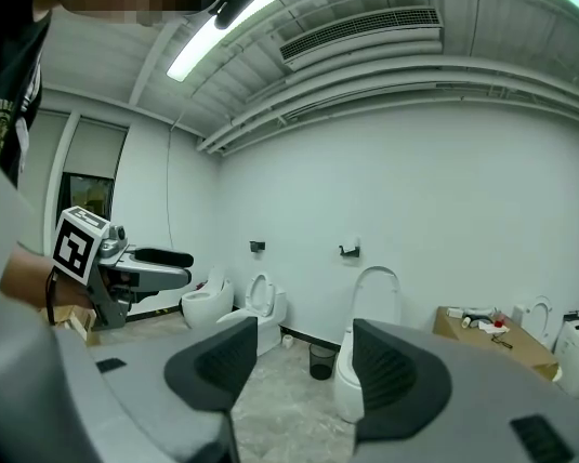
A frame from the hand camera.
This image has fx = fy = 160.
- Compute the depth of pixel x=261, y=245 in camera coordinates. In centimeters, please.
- 203.0 centimeters
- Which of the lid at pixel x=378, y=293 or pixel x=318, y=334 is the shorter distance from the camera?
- The lid at pixel x=378, y=293
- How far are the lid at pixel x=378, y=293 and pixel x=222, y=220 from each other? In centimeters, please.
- 241.0 centimeters
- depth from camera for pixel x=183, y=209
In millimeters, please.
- 2267 millimeters
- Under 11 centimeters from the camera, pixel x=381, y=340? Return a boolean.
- True
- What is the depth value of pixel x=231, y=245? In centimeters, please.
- 243.0 centimeters
